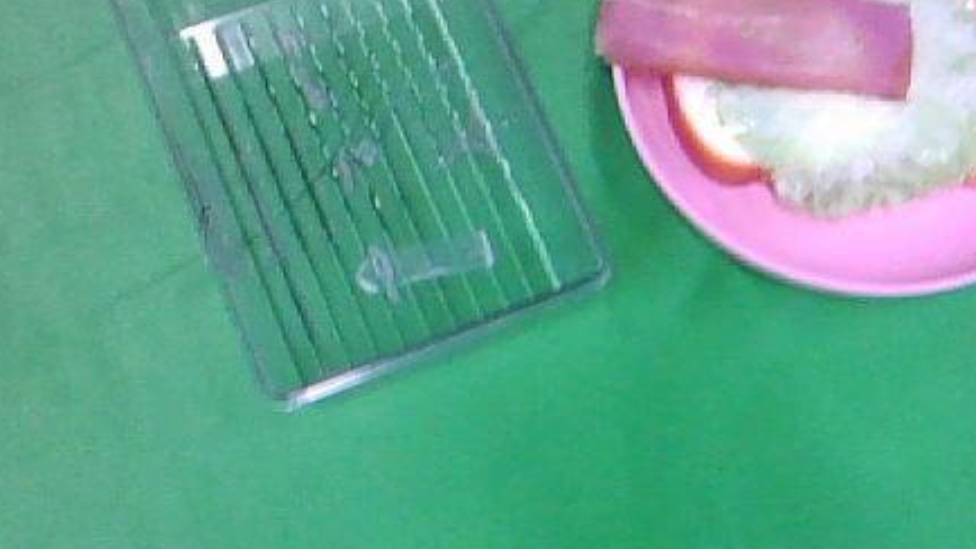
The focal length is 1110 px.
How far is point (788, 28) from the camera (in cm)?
44.1
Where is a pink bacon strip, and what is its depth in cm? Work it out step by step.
Pixel: (758, 32)
Endpoints: (600, 16), (911, 47)
Span in the image = √((911 − 600)² + (47 − 16)²) = 313 px
Physical span ≈ 12.5 cm
Distance = focal length × physical span ÷ span in the image = 1110 × 12.5 ÷ 313 = 44.3 cm
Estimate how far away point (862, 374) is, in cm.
44.9
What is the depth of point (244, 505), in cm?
42.6
